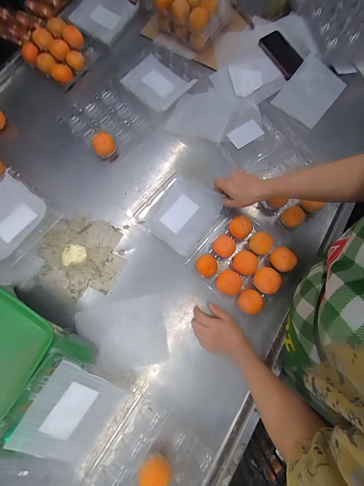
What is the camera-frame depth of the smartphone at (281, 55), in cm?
67.9
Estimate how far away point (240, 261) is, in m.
0.504
